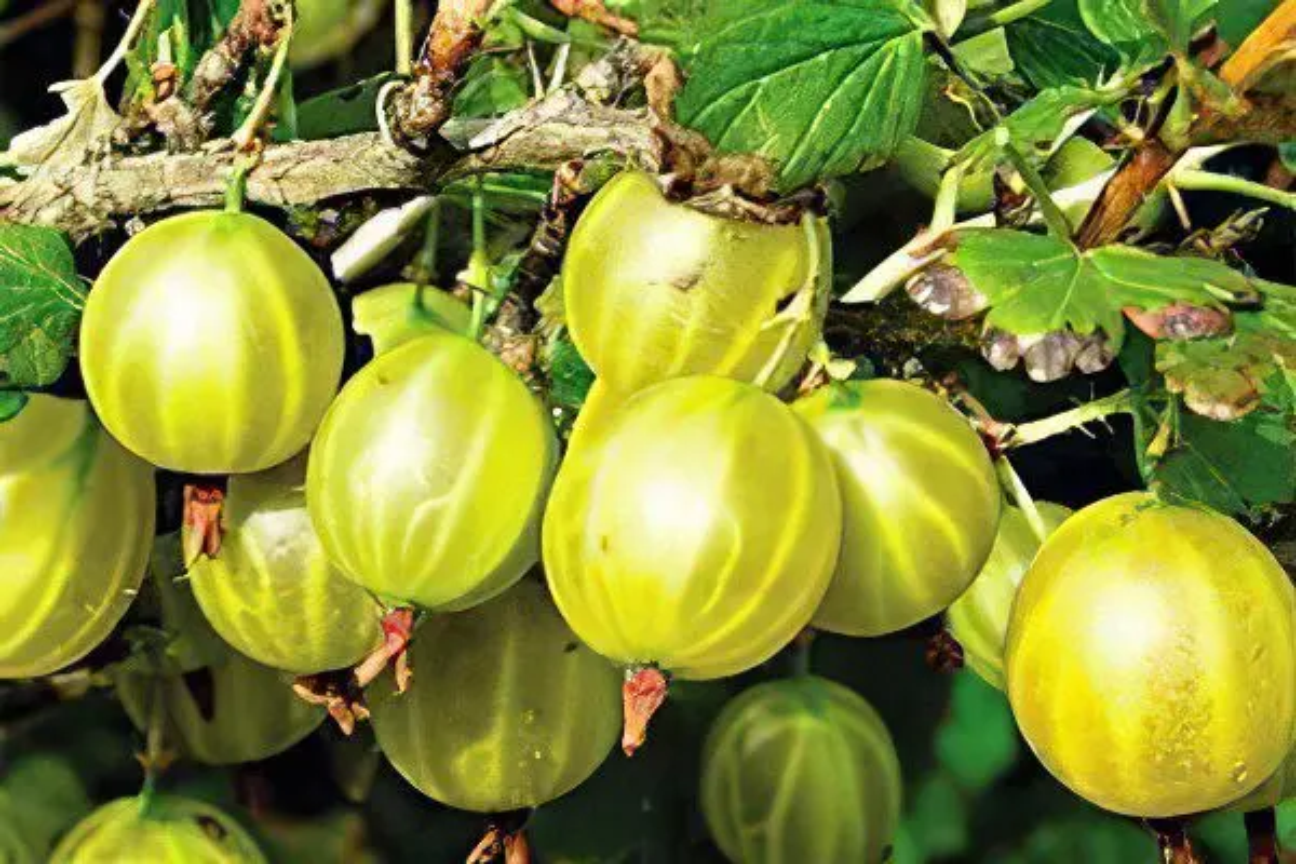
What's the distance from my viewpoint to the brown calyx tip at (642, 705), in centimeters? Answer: Roughly 18.2 centimeters.
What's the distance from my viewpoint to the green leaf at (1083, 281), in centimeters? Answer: Roughly 18.3 centimeters.
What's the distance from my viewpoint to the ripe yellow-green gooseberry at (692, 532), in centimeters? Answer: Roughly 17.6 centimeters.
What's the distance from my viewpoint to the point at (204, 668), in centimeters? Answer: Roughly 23.6 centimeters.
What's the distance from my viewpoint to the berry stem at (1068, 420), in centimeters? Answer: Roughly 20.1 centimeters.
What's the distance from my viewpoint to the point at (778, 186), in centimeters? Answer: Roughly 18.1 centimeters.
